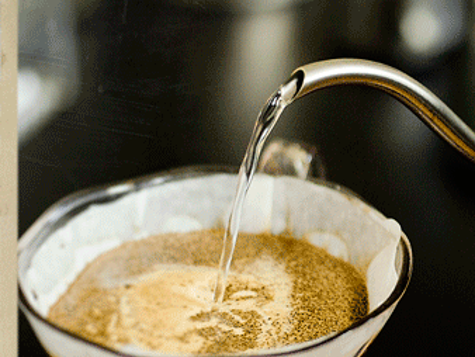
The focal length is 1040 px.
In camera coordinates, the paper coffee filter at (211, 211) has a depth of 37.4 cm.
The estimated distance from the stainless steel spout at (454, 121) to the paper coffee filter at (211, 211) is 9.6 cm.
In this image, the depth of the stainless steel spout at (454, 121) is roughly 33.8 cm.
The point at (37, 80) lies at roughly 36.8 cm from the camera.
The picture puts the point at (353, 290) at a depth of 34.7 cm.
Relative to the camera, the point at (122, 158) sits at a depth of 38.3 cm.
